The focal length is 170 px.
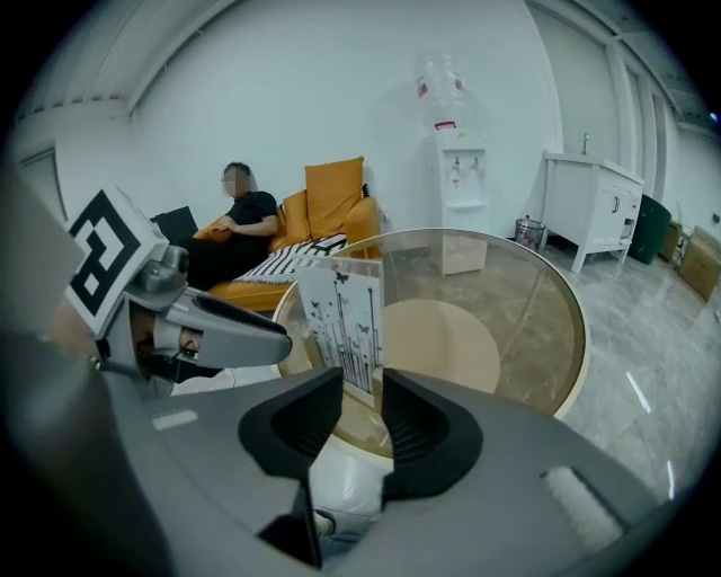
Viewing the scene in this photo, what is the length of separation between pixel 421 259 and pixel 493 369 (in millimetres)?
398

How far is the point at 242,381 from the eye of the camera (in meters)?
0.654

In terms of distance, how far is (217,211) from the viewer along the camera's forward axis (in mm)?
1188

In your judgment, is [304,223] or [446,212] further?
[304,223]

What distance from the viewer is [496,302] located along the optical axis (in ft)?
1.311

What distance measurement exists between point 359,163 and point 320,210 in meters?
0.370

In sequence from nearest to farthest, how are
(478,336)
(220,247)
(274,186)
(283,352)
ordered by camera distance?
(283,352)
(478,336)
(220,247)
(274,186)

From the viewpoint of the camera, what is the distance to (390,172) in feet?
3.149

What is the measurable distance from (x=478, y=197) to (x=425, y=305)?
0.670 m

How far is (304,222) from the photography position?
1.002 meters

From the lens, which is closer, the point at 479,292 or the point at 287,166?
the point at 479,292

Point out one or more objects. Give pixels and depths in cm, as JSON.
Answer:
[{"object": "orange sofa", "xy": [335, 193], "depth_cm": 92.1}]

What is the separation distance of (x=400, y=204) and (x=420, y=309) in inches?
31.35

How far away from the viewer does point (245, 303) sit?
76.7cm

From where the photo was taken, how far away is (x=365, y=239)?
0.580 metres

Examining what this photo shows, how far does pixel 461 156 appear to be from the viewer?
24.93 inches

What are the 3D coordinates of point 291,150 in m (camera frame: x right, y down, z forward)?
(-0.478, -0.910, 0.921)

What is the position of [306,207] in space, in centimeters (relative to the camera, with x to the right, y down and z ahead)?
(-35.2, -49.4, 100.5)
